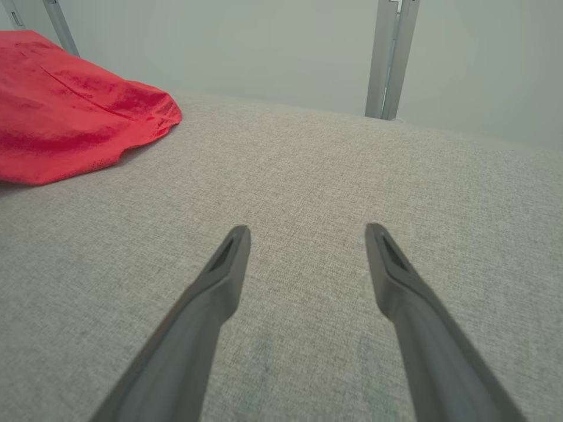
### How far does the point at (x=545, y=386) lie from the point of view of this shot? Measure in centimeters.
11.5 cm from the camera.

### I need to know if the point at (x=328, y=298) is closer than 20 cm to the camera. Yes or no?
Yes.

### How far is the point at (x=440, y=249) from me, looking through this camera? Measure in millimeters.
173 mm from the camera.

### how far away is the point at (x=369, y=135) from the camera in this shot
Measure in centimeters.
30.4 cm or so.

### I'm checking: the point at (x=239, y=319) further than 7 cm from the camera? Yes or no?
Yes.

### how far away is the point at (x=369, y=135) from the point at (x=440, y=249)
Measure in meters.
~0.168 m

